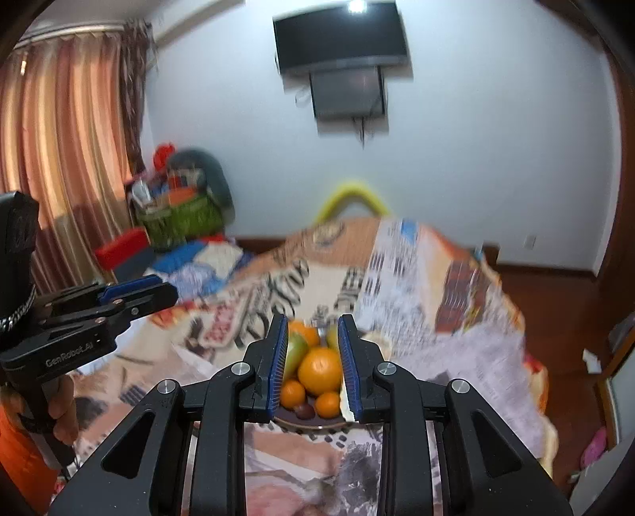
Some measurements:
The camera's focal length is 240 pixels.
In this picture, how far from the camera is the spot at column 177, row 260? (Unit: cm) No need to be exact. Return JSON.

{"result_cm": 99}

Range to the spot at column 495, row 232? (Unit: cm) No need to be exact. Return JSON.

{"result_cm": 123}

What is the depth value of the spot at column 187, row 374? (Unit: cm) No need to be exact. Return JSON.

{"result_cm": 32}

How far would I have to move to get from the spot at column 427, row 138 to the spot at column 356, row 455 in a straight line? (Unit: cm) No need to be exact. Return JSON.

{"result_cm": 141}

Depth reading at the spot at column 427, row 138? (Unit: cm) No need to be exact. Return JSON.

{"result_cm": 112}

